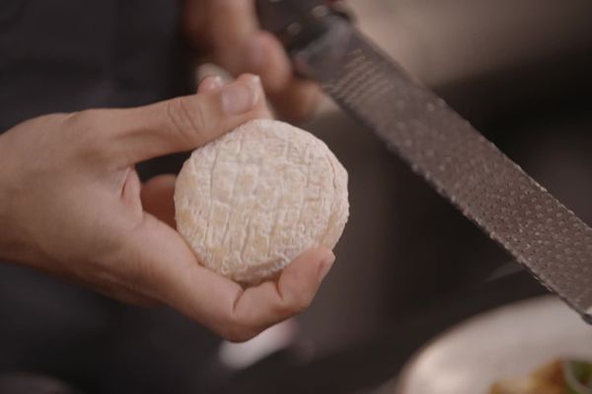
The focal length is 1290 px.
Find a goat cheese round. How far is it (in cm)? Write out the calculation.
Pixel: (259, 200)
Endpoints: (179, 229), (342, 168)
Apparent size = sqrt((342 - 179)**2 + (229 - 168)**2) = 174 px
Actual size ~ 6.3 cm
Distance from the camera = focal length * actual size / apparent size = 1290 * 6.3 / 174 = 46.7 cm
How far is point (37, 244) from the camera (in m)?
0.503
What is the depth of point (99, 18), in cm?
61.8
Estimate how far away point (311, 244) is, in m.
0.463
